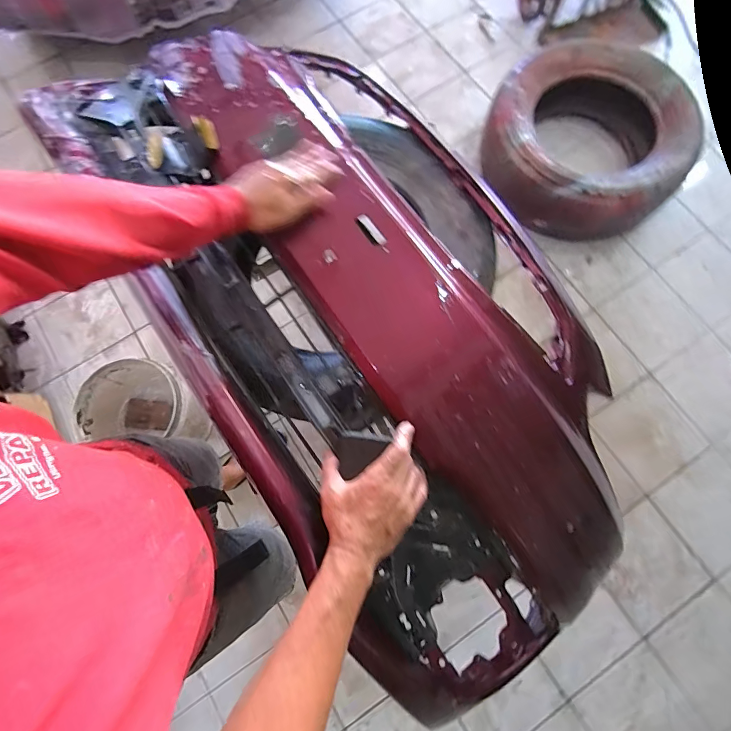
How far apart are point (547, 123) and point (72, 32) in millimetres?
1892

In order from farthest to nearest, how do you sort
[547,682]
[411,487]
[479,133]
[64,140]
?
[479,133]
[547,682]
[64,140]
[411,487]

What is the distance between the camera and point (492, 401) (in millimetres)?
513

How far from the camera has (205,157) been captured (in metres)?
0.621

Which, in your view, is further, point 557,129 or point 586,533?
point 557,129

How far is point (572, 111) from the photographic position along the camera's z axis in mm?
1570

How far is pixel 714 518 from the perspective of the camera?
4.063 ft

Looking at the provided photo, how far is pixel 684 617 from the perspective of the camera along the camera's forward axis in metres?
1.170

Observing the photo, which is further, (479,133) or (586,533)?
(479,133)

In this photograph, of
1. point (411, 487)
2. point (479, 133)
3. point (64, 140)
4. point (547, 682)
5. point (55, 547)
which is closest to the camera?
point (55, 547)

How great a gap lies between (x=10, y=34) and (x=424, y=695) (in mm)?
2593

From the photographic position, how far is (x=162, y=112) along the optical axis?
677 mm

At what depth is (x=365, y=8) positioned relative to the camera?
1.823m

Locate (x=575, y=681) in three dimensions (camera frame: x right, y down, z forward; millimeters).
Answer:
(612, 922, 1146)

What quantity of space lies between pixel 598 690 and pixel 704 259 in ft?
4.906

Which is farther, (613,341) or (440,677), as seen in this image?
(613,341)

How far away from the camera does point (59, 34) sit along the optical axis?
5.105ft

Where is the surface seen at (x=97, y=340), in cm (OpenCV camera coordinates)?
(-100.1, -9.4, 146.9)

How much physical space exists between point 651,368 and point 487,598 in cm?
97.0

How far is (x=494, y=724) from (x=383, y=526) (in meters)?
1.148

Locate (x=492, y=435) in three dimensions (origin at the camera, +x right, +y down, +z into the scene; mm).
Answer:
(165, 90, 508)

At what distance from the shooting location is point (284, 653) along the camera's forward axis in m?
0.362

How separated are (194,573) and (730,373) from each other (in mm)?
1767
